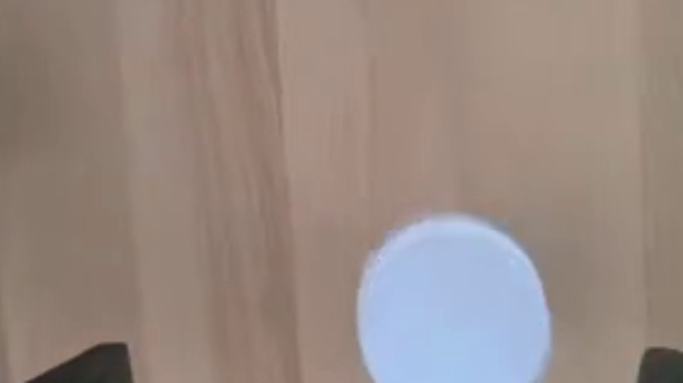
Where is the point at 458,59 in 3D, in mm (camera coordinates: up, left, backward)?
(35, -31, -214)

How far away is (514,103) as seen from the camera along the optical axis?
213 mm

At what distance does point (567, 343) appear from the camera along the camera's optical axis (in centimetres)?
21.3

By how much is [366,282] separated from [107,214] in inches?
4.25

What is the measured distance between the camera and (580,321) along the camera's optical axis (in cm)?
21.3

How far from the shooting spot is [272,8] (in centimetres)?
22.0

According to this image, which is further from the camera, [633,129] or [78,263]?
[78,263]

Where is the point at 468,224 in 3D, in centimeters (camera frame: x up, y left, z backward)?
(-0.6, -2.3, -14.8)

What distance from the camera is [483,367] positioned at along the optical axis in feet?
0.480

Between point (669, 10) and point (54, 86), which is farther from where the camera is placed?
point (54, 86)

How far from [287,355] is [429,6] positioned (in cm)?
10.4

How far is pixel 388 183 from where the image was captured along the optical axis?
0.714 ft

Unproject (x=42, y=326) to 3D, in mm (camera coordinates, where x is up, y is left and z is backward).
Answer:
(-41, 91, -232)

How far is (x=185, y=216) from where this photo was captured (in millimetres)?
225

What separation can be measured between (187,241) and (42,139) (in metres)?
0.053

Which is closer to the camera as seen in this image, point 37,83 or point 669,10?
point 669,10

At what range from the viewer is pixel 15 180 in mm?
231

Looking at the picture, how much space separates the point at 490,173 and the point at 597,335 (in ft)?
0.172

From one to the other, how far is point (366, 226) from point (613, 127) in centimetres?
7.0

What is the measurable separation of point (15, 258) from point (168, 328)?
0.052 metres

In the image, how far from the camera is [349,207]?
0.219 metres
